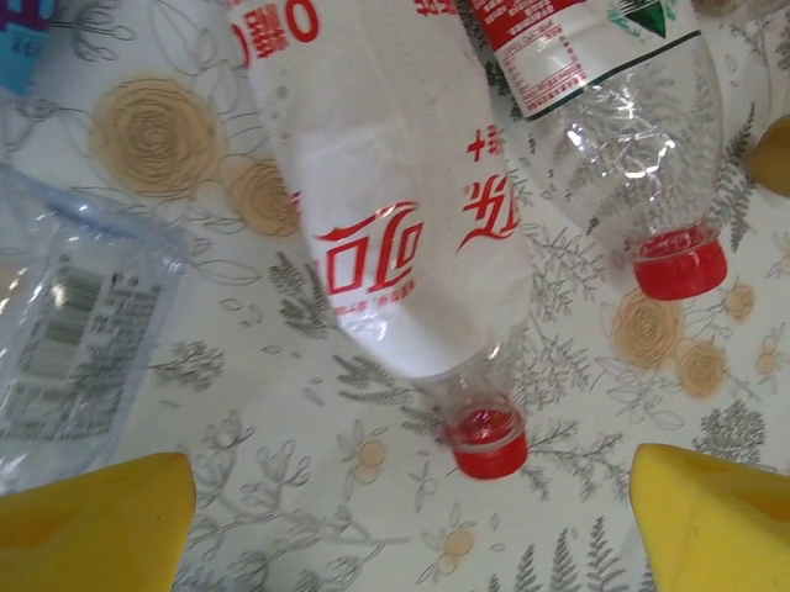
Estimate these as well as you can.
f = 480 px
The red-printed bottle at <612, 80> on the left side of the tool? Yes or no?
No
Identify whether the end effector should move up or down in the wrist image to point at the red-printed bottle at <612, 80>. Answer in a sentence.
Camera frame says up.
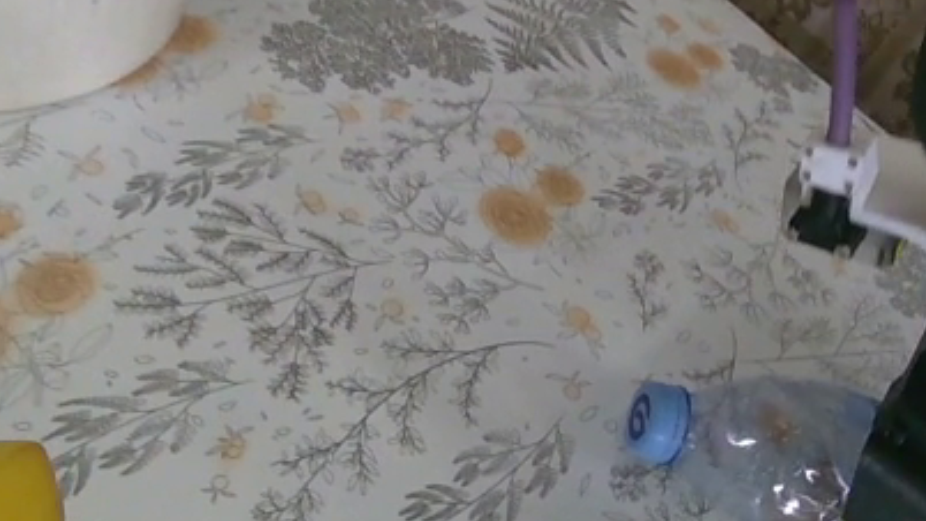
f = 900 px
The plastic bottle at <768, 448> on the left side of the tool? Yes or no?
No
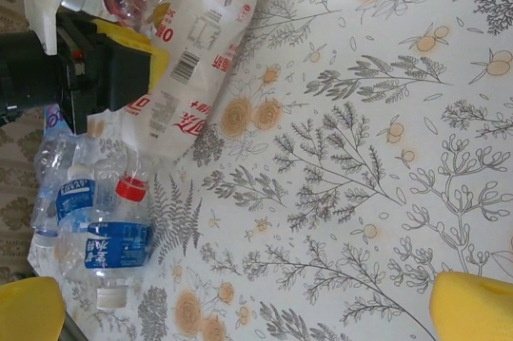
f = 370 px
The red cap at <130, 189> on the left side of the tool? Yes or no?
Yes
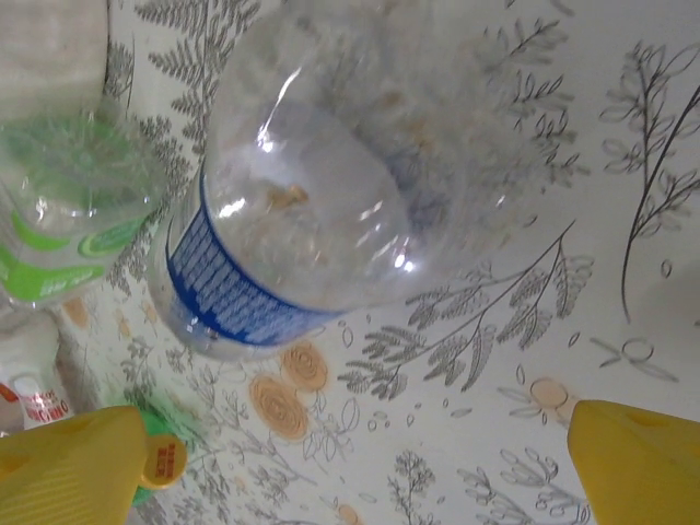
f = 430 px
The blue label at <226, 301> on the left side of the tool? Yes or no?
Yes
